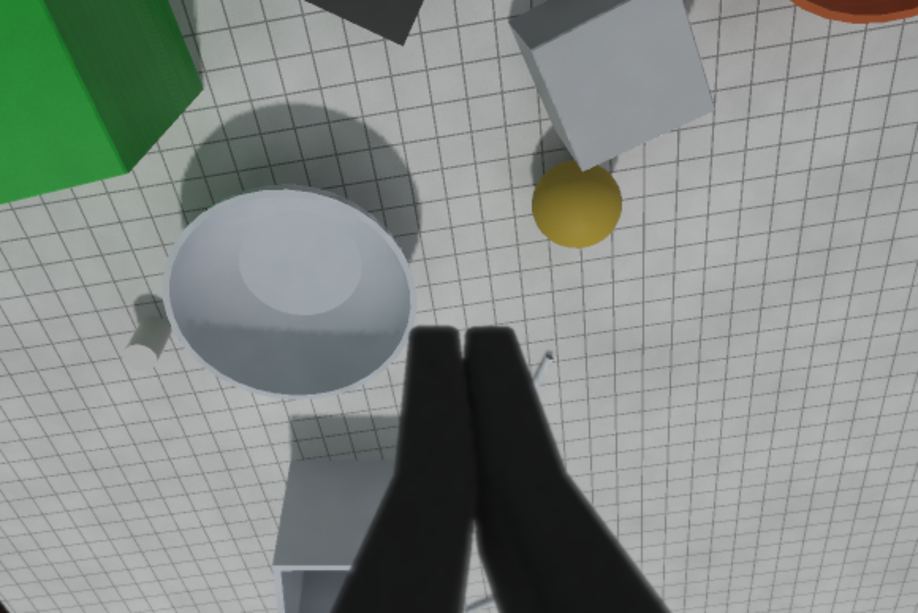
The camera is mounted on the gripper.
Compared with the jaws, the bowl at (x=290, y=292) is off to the left.
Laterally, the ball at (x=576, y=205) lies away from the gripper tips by 0.063 m right.
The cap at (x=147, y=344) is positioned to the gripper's left.
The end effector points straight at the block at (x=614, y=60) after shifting 0.065 m right and 0.022 m up.
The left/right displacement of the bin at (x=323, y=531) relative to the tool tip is 0.055 m left.
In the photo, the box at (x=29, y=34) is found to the left of the gripper.
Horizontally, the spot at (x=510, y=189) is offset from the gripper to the right.
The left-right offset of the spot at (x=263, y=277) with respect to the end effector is 0.081 m left.
